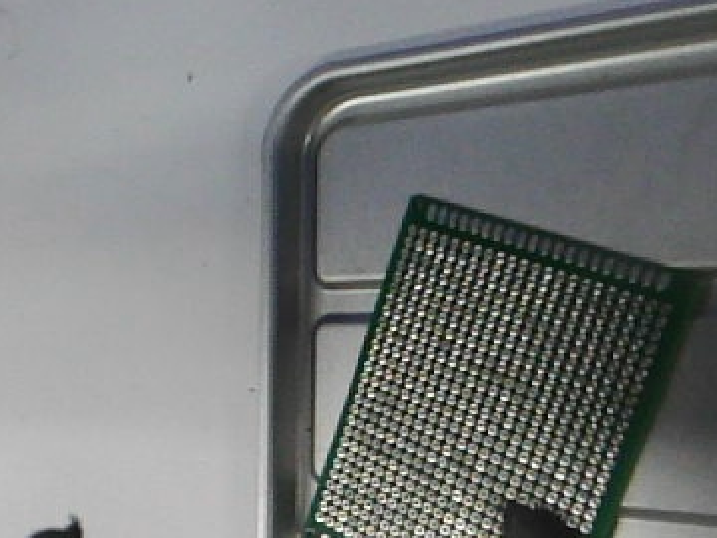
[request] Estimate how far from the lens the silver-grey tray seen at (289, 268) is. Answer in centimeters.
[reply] It's roughly 22.3 cm from the lens.
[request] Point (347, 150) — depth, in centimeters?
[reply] Close to 22.2 cm.
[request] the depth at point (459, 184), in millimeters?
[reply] Roughly 209 mm.
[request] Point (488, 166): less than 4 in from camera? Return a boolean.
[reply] False
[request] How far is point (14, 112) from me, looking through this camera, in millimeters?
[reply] Somewhere near 279 mm.
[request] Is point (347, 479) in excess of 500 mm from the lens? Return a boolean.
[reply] False
